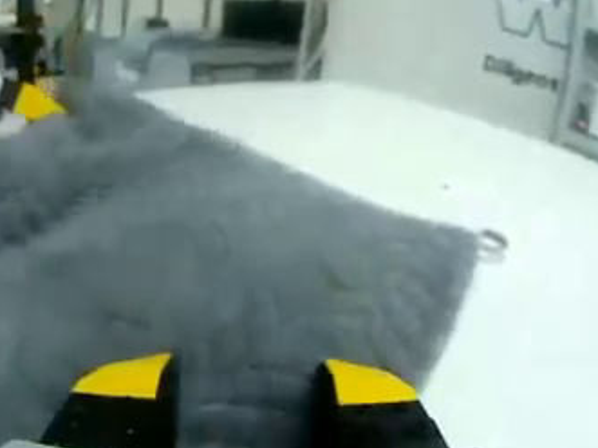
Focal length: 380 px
With point (x=82, y=221) set to zero depth, point (x=430, y=35) sits at 2.1 metres.
As the crow flies, point (x=109, y=320) to point (x=495, y=85) is 2.6 metres.
The segment joining point (x=215, y=396) and point (x=430, y=35) has a length of 2.7 metres.
By my estimate, point (x=197, y=74) is 2.0 metres from the camera.
Of point (x=109, y=320) and point (x=495, y=85), the one in front from the camera's view is point (x=109, y=320).
The range from the camera to point (x=215, y=396) is 0.1 metres.
The segment joining point (x=526, y=51) and point (x=82, y=221) has a length of 2.6 metres.
From the lens, point (x=526, y=51) is about 1.9 metres away.
